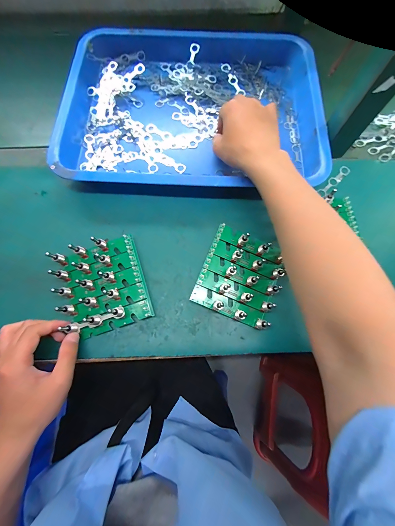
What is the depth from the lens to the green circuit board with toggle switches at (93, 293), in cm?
31.3
